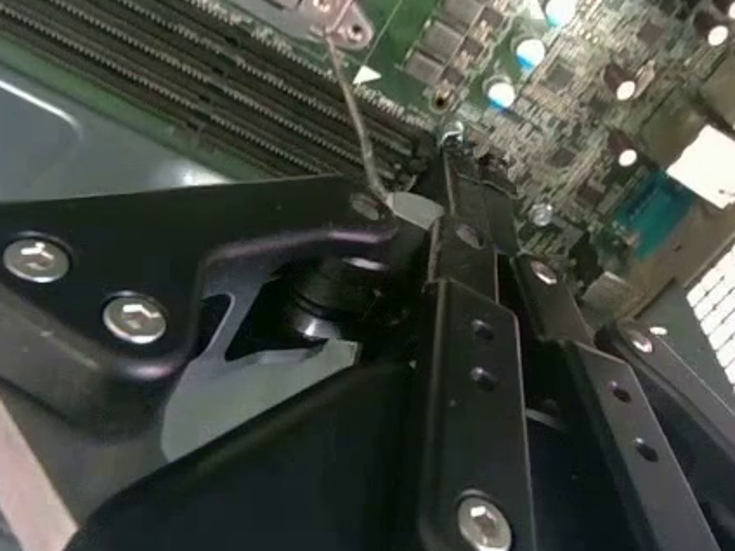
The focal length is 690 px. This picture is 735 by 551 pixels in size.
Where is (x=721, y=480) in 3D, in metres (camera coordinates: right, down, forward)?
(0.050, 0.029, 0.095)

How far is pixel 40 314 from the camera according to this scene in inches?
2.64

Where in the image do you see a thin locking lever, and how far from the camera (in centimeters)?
[351,96], 20.5 centimeters

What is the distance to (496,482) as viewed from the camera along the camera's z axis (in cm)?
6.8

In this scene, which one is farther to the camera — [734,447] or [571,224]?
[571,224]

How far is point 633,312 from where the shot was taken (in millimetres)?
212

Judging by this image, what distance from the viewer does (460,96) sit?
0.203m

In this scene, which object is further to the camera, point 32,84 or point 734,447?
point 32,84

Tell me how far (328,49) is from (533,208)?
0.083 metres

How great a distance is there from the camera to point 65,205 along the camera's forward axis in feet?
0.266

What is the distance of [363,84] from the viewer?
204mm

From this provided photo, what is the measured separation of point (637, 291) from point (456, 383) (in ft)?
0.496

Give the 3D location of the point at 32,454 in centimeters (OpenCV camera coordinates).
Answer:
(-3.1, 1.6, 6.7)

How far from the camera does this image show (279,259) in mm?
96

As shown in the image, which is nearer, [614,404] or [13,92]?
[614,404]

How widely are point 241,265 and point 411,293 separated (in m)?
0.030

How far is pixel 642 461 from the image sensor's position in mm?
79

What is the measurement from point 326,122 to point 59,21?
81mm
